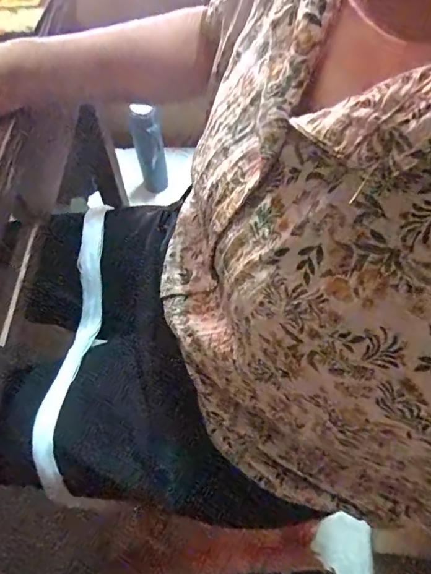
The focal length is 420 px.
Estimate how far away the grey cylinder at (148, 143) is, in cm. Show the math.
Edges: (139, 103), (160, 193)
Actual size ≈ 22.0 cm
Apparent size = √((160 − 139)² + (193 − 103)²) = 92 px
Depth = focal length × actual size ÷ apparent size = 420 × 22.0 ÷ 92 = 100.4 cm
